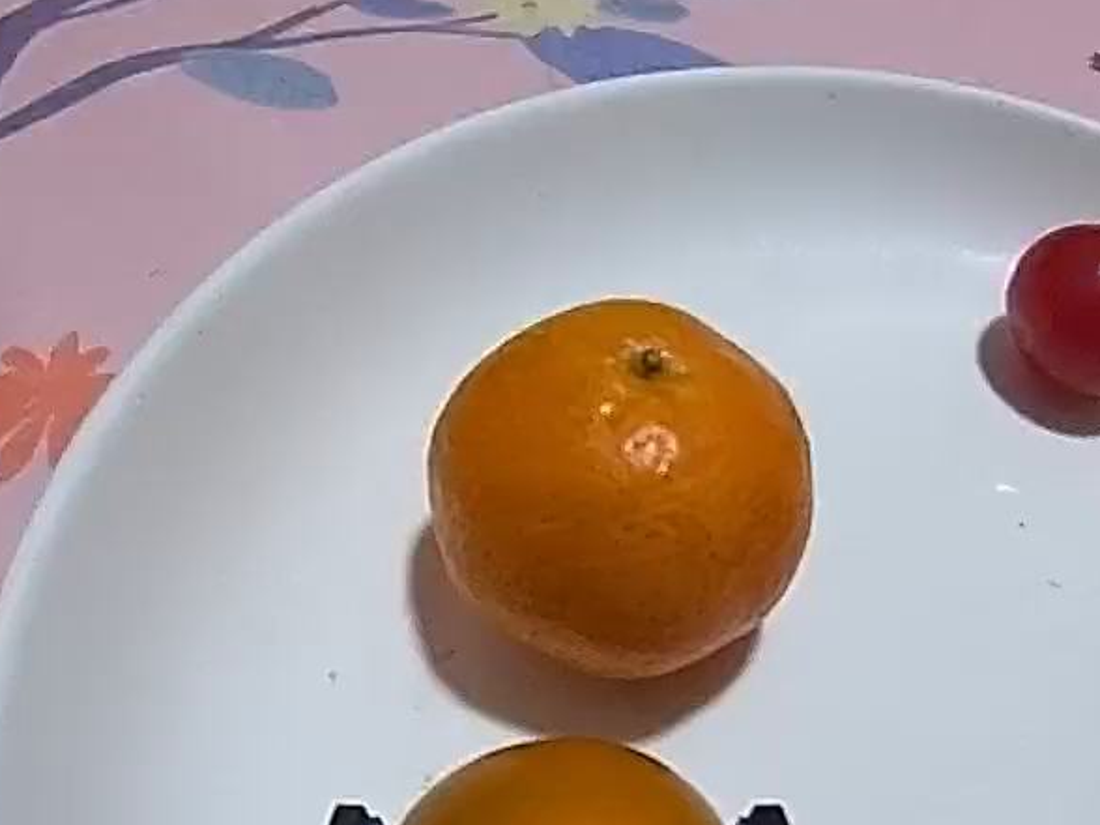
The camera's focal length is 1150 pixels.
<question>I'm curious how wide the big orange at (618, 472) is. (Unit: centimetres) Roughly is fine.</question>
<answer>approx. 5 cm</answer>
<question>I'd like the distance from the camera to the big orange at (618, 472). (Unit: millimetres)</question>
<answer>approx. 125 mm</answer>
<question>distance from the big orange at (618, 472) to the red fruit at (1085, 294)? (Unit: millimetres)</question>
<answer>approx. 97 mm</answer>
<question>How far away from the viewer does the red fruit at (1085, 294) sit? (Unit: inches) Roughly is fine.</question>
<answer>approx. 7 in</answer>
